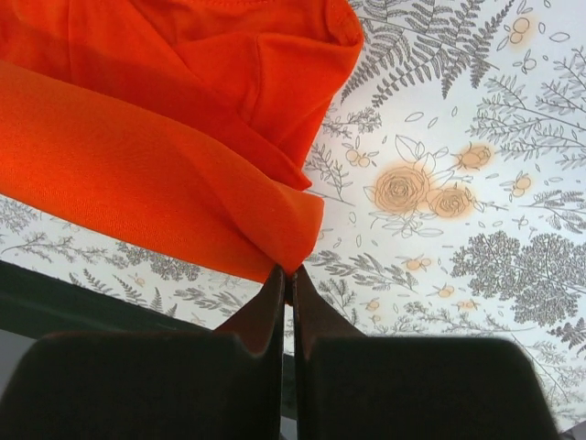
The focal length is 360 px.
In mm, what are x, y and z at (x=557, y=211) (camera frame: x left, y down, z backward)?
(-204, -10, -275)

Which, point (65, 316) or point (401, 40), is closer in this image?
point (401, 40)

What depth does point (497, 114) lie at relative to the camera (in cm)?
23.8

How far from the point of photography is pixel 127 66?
226 millimetres

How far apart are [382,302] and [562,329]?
0.180 metres

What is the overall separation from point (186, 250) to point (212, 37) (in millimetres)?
141

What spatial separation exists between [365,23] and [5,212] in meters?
0.340

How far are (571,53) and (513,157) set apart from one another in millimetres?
68

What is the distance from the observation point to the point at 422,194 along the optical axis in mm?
277

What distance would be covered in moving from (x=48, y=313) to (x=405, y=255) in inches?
15.39

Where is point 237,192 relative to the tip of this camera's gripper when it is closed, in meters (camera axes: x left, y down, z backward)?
(0.020, -0.031, 0.013)

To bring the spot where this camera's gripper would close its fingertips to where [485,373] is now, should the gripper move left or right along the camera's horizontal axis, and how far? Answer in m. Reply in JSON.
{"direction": "right", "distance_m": 0.018}

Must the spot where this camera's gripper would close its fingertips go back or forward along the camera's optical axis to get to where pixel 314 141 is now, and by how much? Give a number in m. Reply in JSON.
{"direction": "forward", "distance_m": 0.111}

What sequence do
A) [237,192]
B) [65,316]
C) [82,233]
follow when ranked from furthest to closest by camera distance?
[65,316] → [82,233] → [237,192]

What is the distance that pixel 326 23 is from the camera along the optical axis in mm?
207

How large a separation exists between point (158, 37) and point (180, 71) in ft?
0.073

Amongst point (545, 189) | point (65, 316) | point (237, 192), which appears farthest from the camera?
point (65, 316)

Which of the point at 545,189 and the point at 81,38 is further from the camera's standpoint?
the point at 545,189

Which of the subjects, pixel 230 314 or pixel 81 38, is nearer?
pixel 81 38

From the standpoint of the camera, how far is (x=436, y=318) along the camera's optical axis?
1.161ft

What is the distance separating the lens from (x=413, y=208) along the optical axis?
0.934 ft

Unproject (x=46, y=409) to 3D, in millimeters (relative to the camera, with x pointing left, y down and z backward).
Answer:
(21, 15, -30)

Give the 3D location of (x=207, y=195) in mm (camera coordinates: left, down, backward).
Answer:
(34, -11, -141)

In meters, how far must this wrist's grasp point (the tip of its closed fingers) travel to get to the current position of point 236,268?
0.022

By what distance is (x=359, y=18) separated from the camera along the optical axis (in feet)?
0.699

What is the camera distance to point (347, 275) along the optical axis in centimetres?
33.1

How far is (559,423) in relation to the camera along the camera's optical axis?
44.2cm
